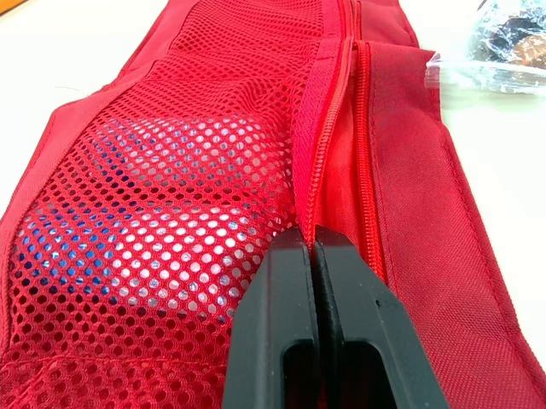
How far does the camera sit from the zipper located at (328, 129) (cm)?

roughly 11 centimetres

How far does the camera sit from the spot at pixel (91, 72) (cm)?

roughly 22 centimetres

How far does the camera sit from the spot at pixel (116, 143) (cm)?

roughly 12 centimetres

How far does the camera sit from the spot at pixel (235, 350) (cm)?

roughly 6 centimetres

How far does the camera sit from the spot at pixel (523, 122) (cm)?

roughly 14 centimetres

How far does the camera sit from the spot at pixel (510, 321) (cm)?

roughly 9 centimetres

